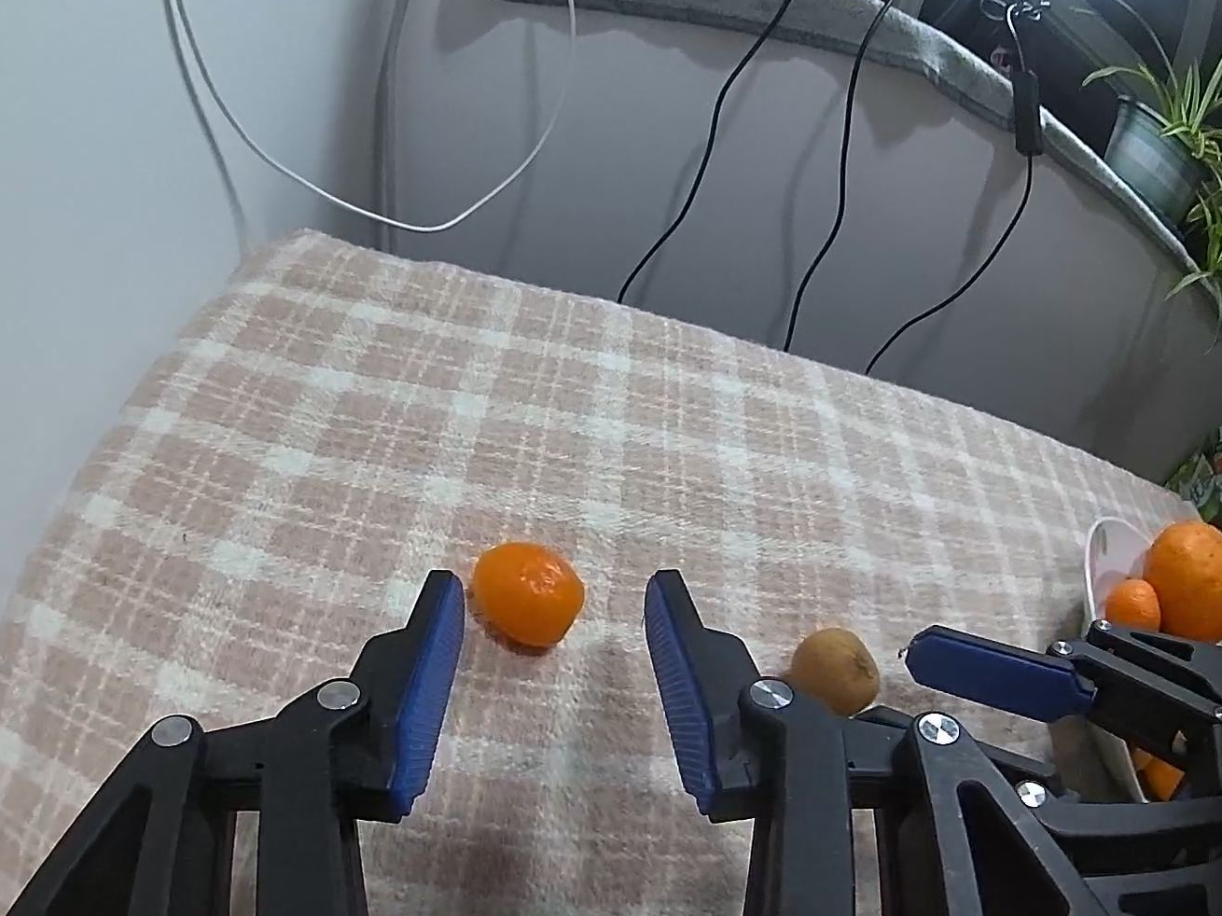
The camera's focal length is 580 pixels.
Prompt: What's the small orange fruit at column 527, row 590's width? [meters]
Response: Around 0.029 metres across.

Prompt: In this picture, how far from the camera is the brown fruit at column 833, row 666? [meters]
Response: Close to 0.135 metres.

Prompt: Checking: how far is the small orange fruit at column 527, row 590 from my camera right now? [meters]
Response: 0.136 metres, roughly.

